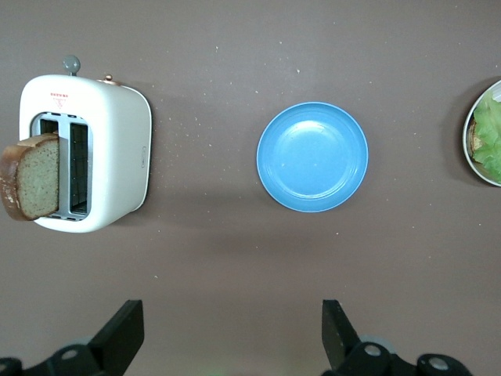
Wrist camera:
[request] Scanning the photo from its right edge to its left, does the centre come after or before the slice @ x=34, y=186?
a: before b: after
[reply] a
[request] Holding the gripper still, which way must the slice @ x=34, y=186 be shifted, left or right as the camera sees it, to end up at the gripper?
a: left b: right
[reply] b
